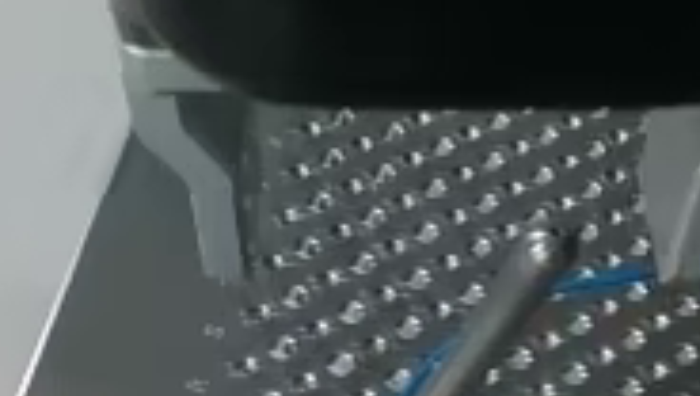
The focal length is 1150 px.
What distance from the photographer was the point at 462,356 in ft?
0.876

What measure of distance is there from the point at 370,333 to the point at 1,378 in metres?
0.119

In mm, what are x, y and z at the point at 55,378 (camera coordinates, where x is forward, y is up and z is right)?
(358, -56, -91)

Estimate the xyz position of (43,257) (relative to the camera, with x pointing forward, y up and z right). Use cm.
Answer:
(38.3, -1.9, -10.1)

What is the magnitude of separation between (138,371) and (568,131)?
0.642ft

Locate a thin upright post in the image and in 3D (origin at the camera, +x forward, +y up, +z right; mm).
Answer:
(492, 329), at (253, -29, 31)

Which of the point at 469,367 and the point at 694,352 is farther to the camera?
the point at 694,352

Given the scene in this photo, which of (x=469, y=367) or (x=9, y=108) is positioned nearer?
(x=469, y=367)

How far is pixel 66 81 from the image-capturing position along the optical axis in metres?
0.430

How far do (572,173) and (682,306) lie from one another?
65 millimetres

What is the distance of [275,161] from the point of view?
420 millimetres

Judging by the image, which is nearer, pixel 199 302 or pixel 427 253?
pixel 199 302

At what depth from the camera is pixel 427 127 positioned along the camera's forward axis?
0.442 metres

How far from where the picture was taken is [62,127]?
0.416 meters

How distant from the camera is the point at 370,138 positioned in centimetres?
43.3

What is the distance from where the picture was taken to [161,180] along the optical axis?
0.405m

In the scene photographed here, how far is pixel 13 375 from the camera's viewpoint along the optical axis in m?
0.359

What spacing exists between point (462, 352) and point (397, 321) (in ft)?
0.425
